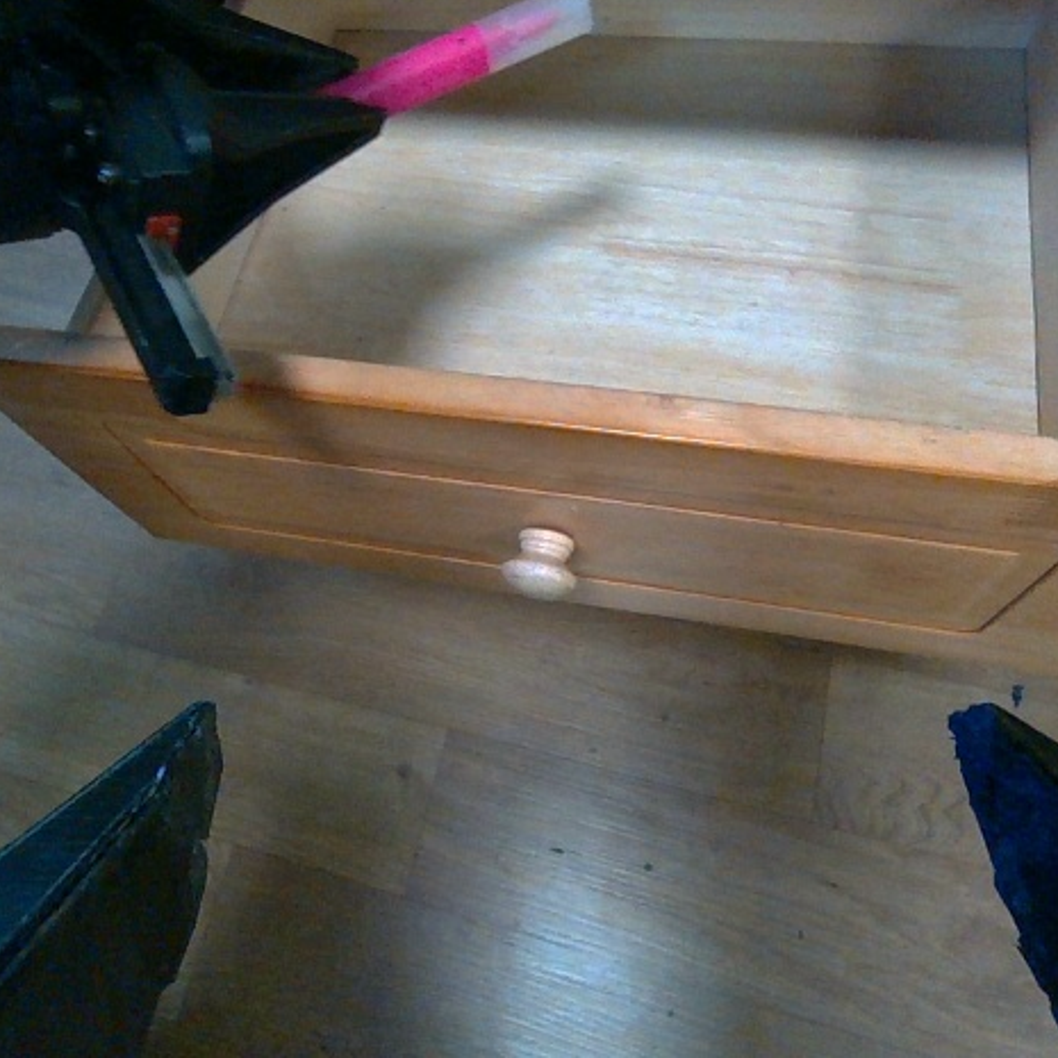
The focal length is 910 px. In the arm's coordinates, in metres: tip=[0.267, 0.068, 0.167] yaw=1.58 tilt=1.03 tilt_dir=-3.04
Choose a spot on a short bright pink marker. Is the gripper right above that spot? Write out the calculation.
Short bright pink marker: at (547, 21)
Spot straight below the gripper: (629, 958)
Gap right in the picture ≈ -0.008 m
Gap up in the picture ≈ 0.268 m
Picture right, in the arm's axes = (cos(yaw), sin(yaw)) = (cos(1.58), sin(1.58)) = (-0.009, 1.000)
Picture up, in the arm's axes = (-sin(yaw), cos(yaw)) = (-1.000, -0.009)
Move = gap right · picture right + gap up · picture up = -0.008 · (-0.009, 1.000) + 0.268 · (-1.000, -0.009) = (-0.268, -0.010) m
New position = tip + move = (0.267, 0.068) + (-0.268, -0.010) = (-0.001, 0.058) m
Length of the move = √((-0.268)² + (-0.010)²) = 0.268 m
Lined up (within 0.02 m)? 0.268 ≥ 0.02, so no
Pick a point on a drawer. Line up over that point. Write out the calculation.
Drawer: at (763, 294)
Spot straight below the gripper: (629, 958)
Gap right in the picture ≈ 0.071 m
Gap up in the picture ≈ 0.229 m
Picture right, in the arm's axes = (cos(yaw), sin(yaw)) = (cos(1.58), sin(1.58)) = (-0.009, 1.000)
Picture up, in the arm's axes = (-sin(yaw), cos(yaw)) = (-1.000, -0.009)
Move = gap right · picture right + gap up · picture up = 0.071 · (-0.009, 1.000) + 0.229 · (-1.000, -0.009) = (-0.230, 0.069) m
New position = tip + move = (0.267, 0.068) + (-0.230, 0.069) = (0.037, 0.137) m
Length of the move = √((-0.230)² + 0.069²) = 0.240 m
Lined up to begin with (within 0.02 m)? 0.240 ≥ 0.02, so no
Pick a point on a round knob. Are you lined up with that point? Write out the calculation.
Round knob: at (535, 574)
Spot straight below the gripper: (629, 958)
Gap right in the picture ≈ -0.020 m
Gap up in the picture ≈ 0.093 m
Picture right, in the arm's axes = (cos(yaw), sin(yaw)) = (cos(1.58), sin(1.58)) = (-0.009, 1.000)
Picture up, in the arm's axes = (-sin(yaw), cos(yaw)) = (-1.000, -0.009)
Move = gap right · picture right + gap up · picture up = -0.020 · (-0.009, 1.000) + 0.093 · (-1.000, -0.009) = (-0.093, -0.021) m
New position = tip + move = (0.267, 0.068) + (-0.093, -0.021) = (0.174, 0.047) m
Length of the move = √((-0.093)² + (-0.021)²) = 0.095 m
Lined up (within 0.02 m)? 0.095 ≥ 0.02, so no
